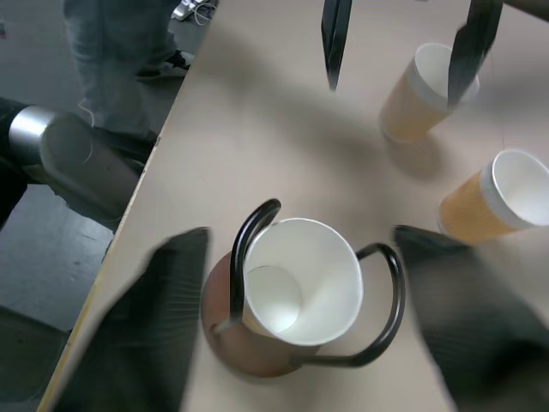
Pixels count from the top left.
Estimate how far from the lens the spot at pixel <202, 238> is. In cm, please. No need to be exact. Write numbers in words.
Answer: Nine centimetres
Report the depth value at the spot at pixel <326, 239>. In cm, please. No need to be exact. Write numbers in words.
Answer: Twenty-one centimetres
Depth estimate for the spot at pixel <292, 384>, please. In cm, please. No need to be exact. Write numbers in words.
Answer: Twenty-five centimetres
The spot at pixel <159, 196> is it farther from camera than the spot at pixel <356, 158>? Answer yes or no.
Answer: No
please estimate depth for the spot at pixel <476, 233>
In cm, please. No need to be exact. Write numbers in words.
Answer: Thirty-two centimetres
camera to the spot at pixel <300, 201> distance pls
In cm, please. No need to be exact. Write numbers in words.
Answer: Thirty-two centimetres
